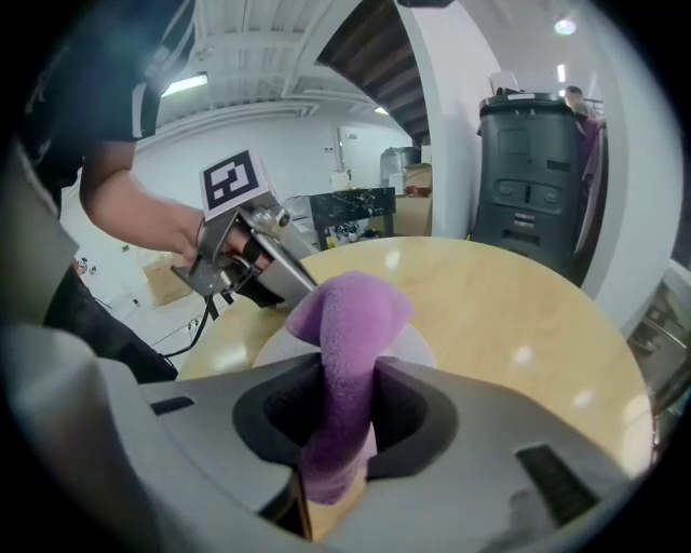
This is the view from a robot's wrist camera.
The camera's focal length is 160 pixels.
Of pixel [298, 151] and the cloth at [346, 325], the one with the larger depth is pixel [298, 151].
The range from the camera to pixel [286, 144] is 7.8 feet.
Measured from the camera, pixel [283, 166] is 8.2 feet away.
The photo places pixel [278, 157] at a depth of 7.9 feet.
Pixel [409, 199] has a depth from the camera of 3.0 feet.
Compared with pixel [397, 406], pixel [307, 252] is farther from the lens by 2.0 feet.
